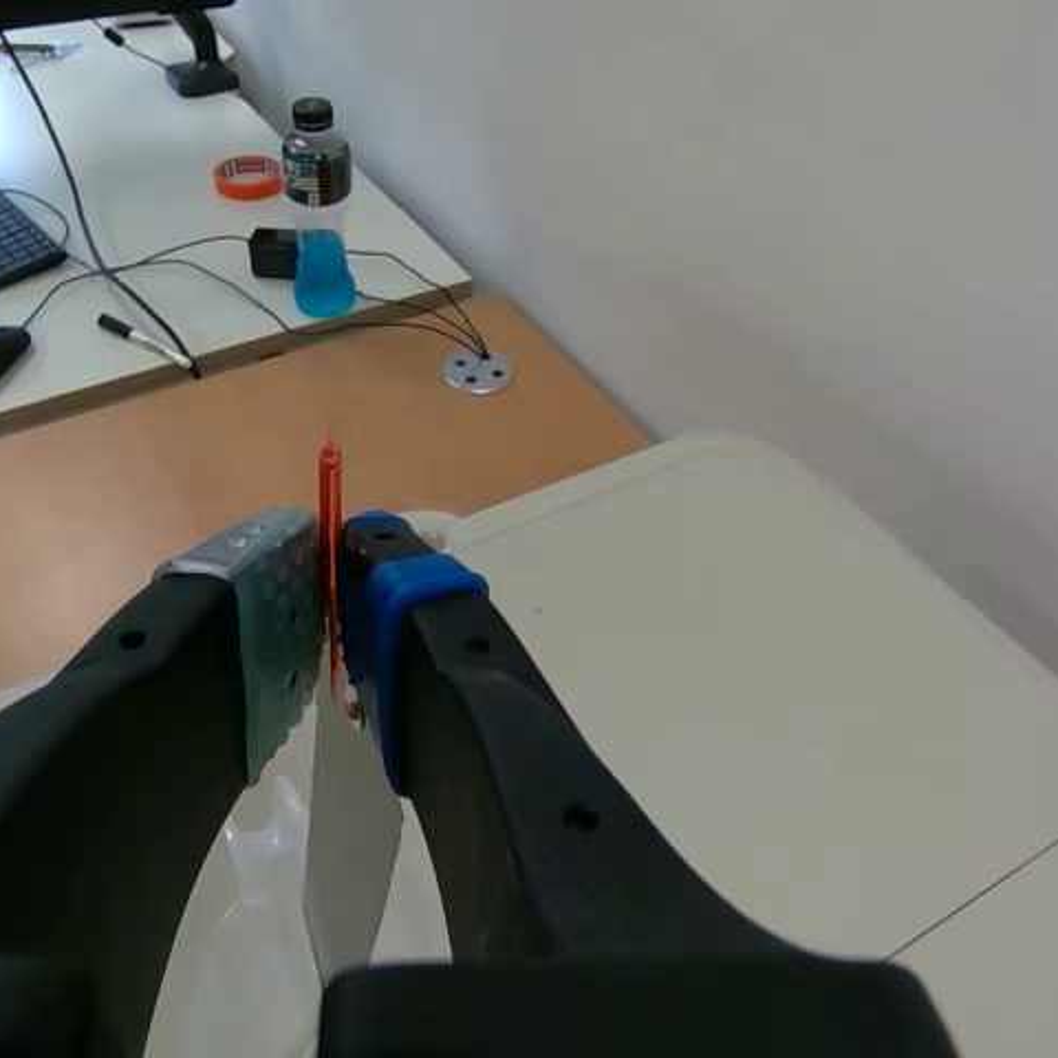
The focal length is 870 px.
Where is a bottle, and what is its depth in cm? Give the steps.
Pixel: (316, 148)
Edge pixels: (313, 97), (323, 315)
Size in pixels = sqrt((323 - 313)^2 + (315 - 97)^2) = 218 px
Actual size ≈ 22.5 cm
Depth = focal length * actual size / size in pixels = 870 * 22.5 / 218 = 89.8 cm
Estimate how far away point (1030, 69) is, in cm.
46.1
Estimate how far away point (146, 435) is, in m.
0.84
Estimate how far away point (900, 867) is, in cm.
35.7
